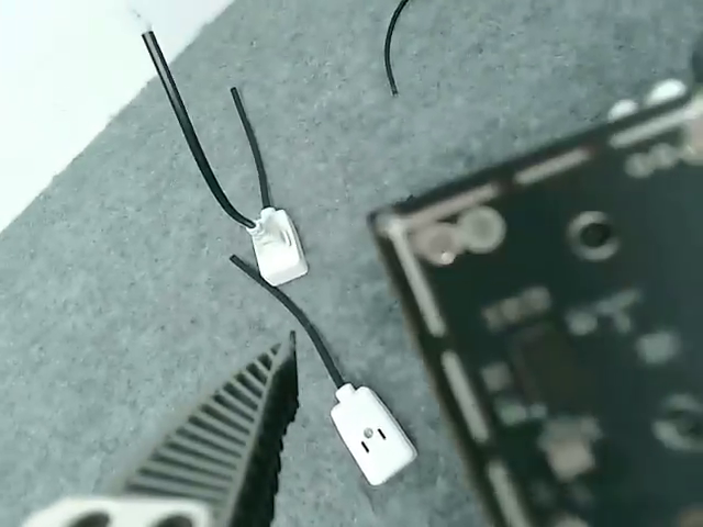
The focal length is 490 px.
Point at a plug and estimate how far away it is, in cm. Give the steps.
Pixel: (371, 434)
Endpoints: (340, 387), (396, 472)
Apparent size = sqrt((396 - 340)^2 + (472 - 387)^2) = 102 px
True size: about 5.8 cm
Distance = focal length * true size / apparent size = 490 * 5.8 / 102 = 27.9 cm
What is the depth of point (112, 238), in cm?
41.4
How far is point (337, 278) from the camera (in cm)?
34.0
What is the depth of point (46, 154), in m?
0.443
